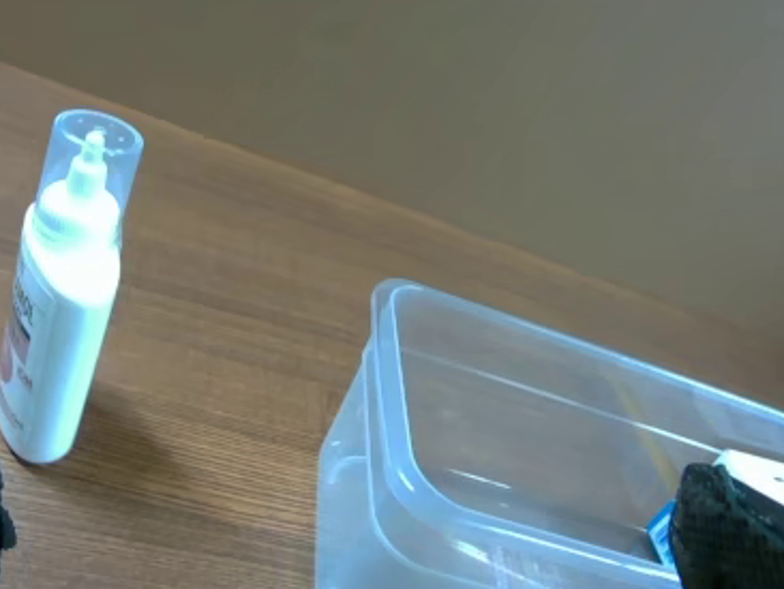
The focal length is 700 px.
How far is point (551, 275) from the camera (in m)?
0.656
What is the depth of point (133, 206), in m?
0.468
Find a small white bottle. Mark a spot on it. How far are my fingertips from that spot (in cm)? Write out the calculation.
Where the fingertips would meet: at (336, 498), depth ≈ 9.5 cm
Small white bottle: at (71, 225), depth ≈ 23.6 cm
Forward = object depth - fingertip depth = 23.6 - 9.5 = 14.1 cm
Right of the fingertips ≈ -9.2 cm
Down from the fingertips ≈ -4.3 cm
Total distance = √(forward² + right² + down²) = √(14.1² + (-9.2)² + (-4.3)²) = 17.4 cm
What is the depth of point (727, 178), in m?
0.637
